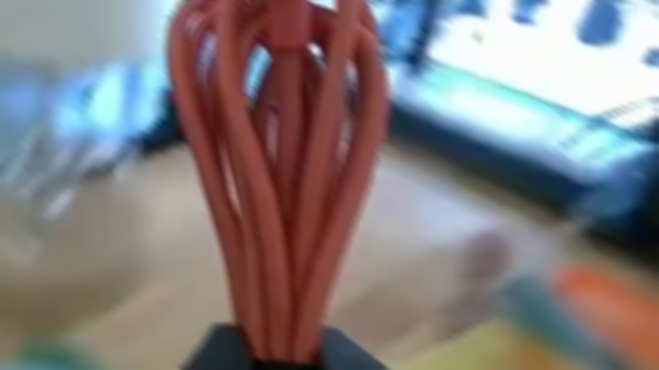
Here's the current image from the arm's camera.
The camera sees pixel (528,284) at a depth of 46.0 cm.
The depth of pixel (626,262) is 68.9 cm.
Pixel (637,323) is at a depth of 49.8 cm.
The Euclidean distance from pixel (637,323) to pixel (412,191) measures 26.7 cm.
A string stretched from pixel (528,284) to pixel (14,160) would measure 35.6 cm.
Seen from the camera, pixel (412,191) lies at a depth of 72.5 cm.
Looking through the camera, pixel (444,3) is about 238.7 cm away.
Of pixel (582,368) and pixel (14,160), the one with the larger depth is pixel (14,160).
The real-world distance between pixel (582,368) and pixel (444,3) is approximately 207.3 cm.
